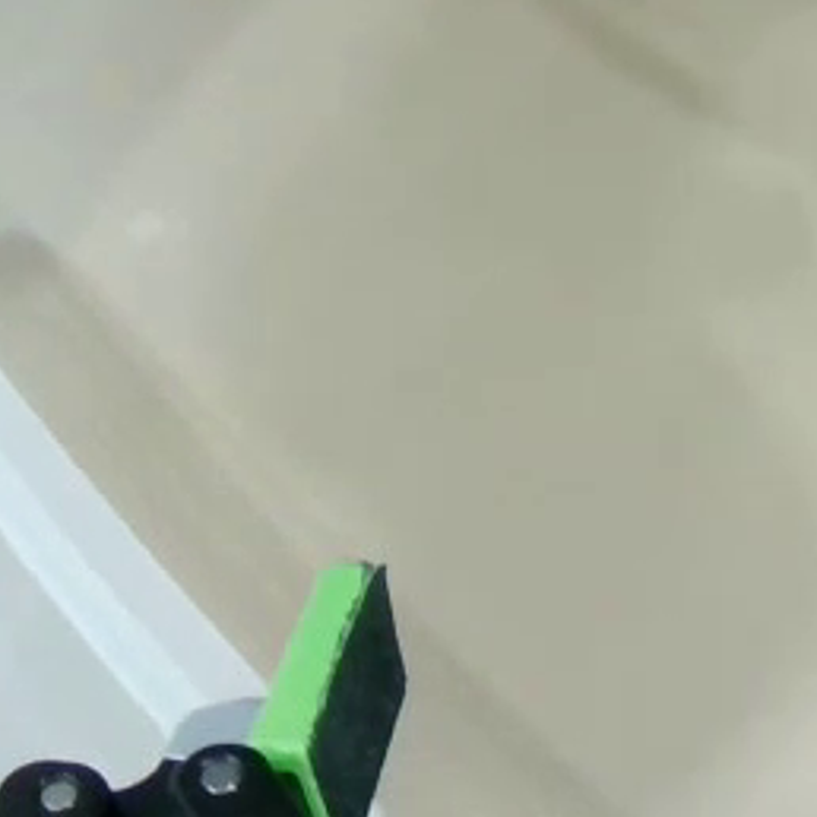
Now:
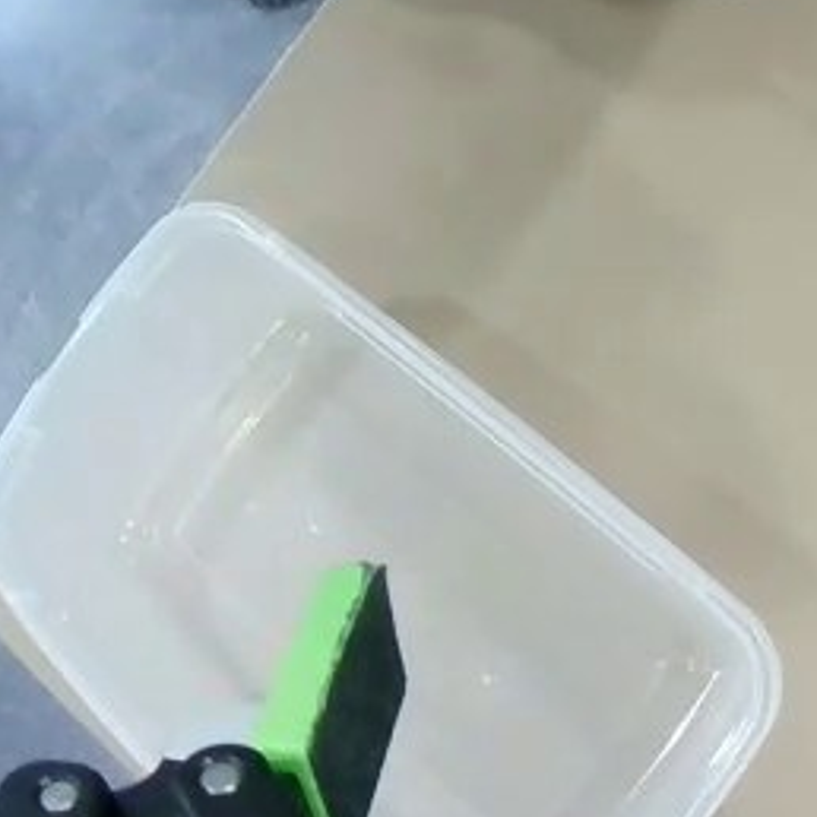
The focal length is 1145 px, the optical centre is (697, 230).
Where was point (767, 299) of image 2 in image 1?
[487, 300]
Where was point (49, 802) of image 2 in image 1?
on the gripper
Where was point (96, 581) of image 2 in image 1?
out of view
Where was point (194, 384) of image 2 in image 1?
out of view
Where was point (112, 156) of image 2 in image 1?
out of view
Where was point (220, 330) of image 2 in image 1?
out of view
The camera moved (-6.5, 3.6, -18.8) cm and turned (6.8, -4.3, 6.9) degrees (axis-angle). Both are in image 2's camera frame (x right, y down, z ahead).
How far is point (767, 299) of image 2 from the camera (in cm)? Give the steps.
In image 1: (487, 300)
Lens distortion: small
Corrected for the turn = (487, 300) rotated by (-6.8, 4.3, -6.9) degrees = (590, 456)
Parallax in x = 590 - 767 = -177 px
Pixels from centre = 590 - 697 = -107 px
Depth = (focal length * move right - pixels from centre * move ahead) / parallax = (1145 * (-6.5) - (-107) * (-18.8)) / (-177) = (-7442.5 - 2011.6) / (-177) = -9454.1 / (-177) = 53.4 cm
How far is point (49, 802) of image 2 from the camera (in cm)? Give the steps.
In image 1: it moves with the camera, so can't triangulate
Depth by eye: about 8.3 cm
